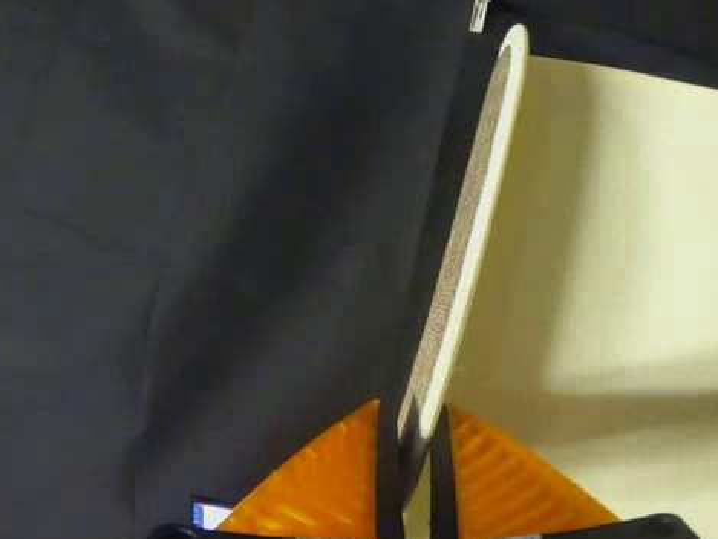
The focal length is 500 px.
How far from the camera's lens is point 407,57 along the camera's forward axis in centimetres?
74.3

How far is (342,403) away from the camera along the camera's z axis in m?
0.767

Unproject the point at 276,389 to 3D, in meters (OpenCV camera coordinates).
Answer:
(-0.132, 0.219, 0.768)

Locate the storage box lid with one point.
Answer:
(470, 228)

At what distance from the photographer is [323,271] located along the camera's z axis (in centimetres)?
76.0

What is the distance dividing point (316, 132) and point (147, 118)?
0.295 meters

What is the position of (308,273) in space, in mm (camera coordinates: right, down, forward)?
(-77, 8, 760)

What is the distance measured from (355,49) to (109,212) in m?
0.513

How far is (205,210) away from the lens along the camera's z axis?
0.760 m

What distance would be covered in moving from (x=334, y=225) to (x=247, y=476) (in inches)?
19.92

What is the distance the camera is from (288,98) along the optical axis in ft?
2.468

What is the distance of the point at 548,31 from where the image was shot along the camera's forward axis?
67.9cm

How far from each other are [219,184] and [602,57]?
2.152 ft

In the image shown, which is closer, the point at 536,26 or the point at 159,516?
the point at 536,26

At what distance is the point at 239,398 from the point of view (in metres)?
0.769

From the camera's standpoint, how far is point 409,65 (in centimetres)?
74.3
